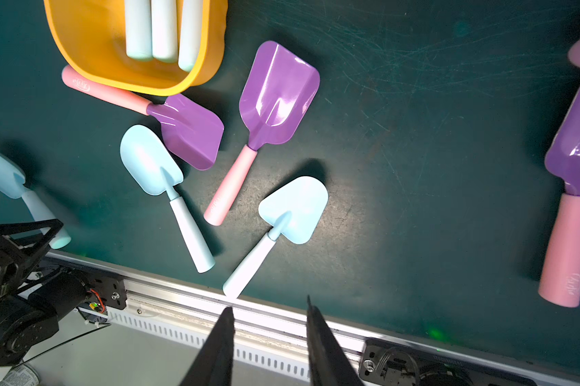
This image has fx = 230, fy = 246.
[request] Looking from the camera, on which side of the purple shovel near column 191, row 127 would you find the light blue shovel near column 291, row 209, right or left?
[reply] Right
[request] Pushing the purple shovel near column 191, row 127 in a straight line until it touches the light blue shovel near column 291, row 209: which way does the purple shovel near column 191, row 127 travel in the camera's view, right or left?
[reply] Right
[request] If y increases upward from the bottom of the image, is the y of the purple shovel near column 191, row 127 minus the y of the light blue shovel near column 291, row 209 negative or positive?
[reply] Positive
